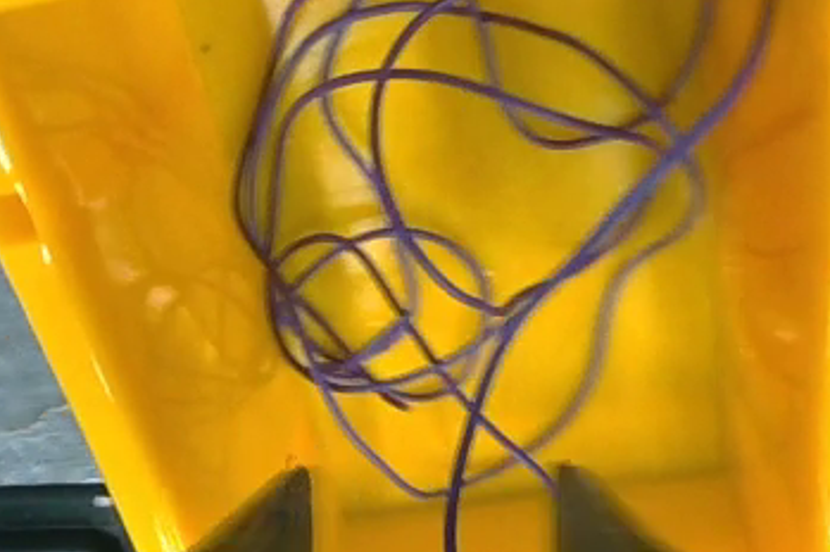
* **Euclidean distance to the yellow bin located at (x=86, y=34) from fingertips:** 8.6 centimeters
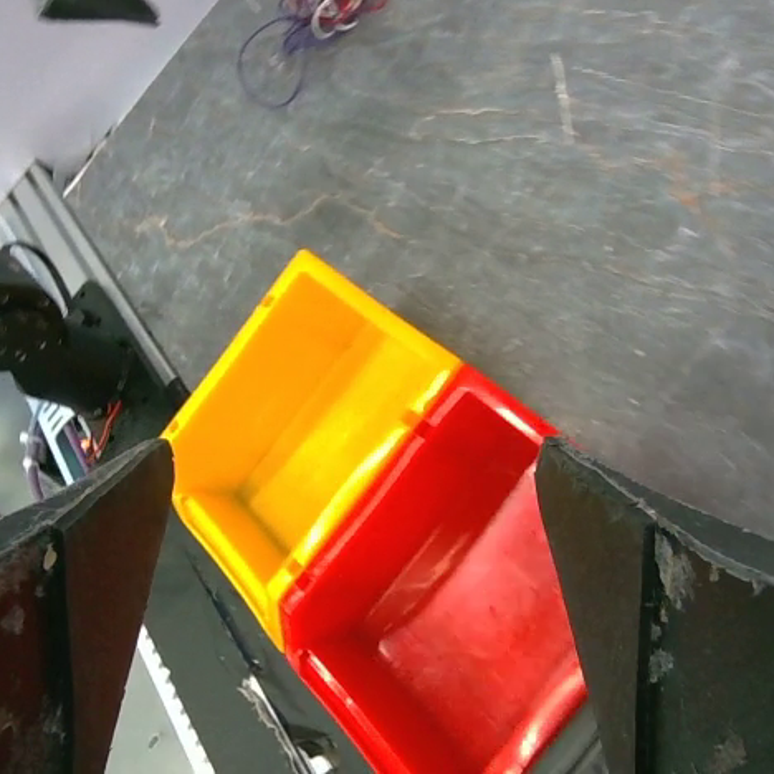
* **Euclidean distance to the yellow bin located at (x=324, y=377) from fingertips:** 26.2 centimeters
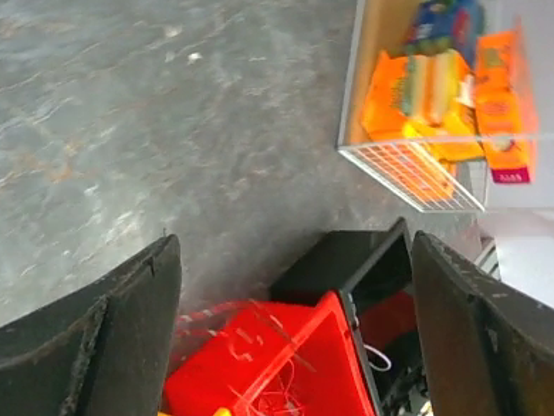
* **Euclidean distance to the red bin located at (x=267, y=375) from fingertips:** 21.2 centimeters
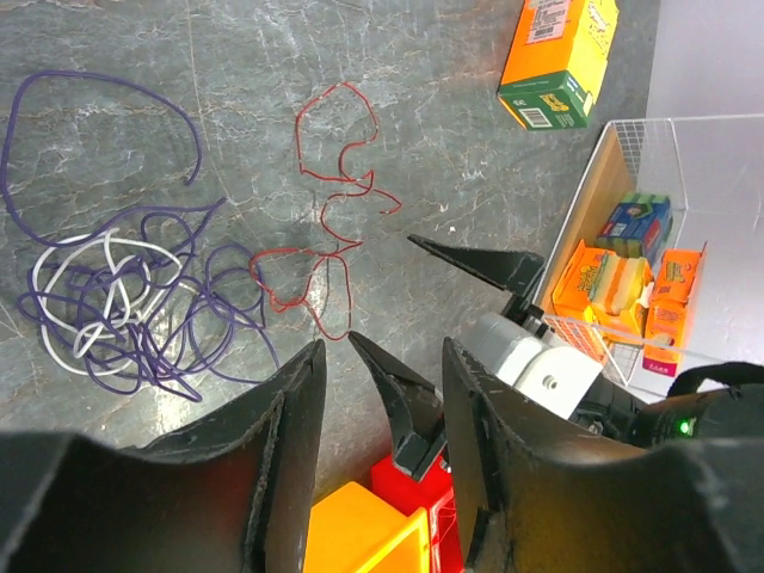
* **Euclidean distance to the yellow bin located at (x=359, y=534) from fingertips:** 24.7 centimeters
